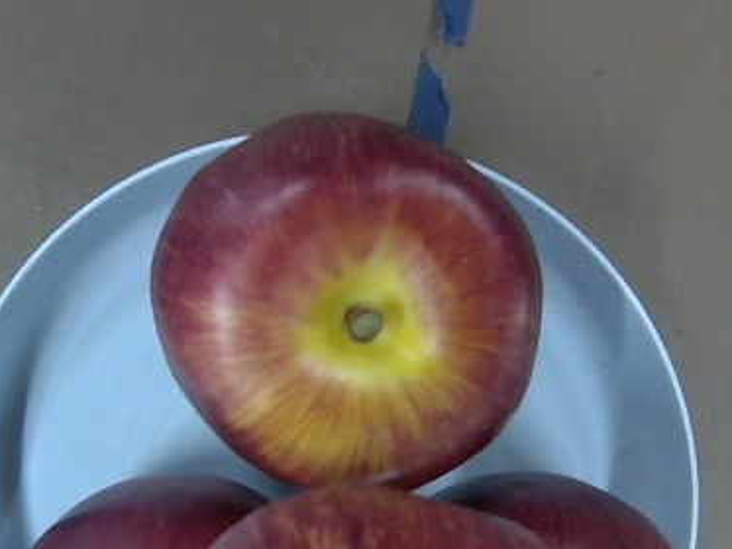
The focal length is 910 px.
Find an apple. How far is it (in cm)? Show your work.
Pixel: (346, 275)
Edges: (151, 296), (539, 303)
Size in pixels = √((539 − 151)² + (303 − 296)²) = 388 px
True size ≈ 7.4 cm
Distance = focal length × true size ÷ size in pixels = 910 × 7.4 ÷ 388 = 17.4 cm
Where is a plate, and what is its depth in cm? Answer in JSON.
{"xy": [71, 404], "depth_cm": 23.7}
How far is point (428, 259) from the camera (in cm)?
16.4
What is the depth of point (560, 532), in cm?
18.1
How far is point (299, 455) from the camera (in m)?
0.171
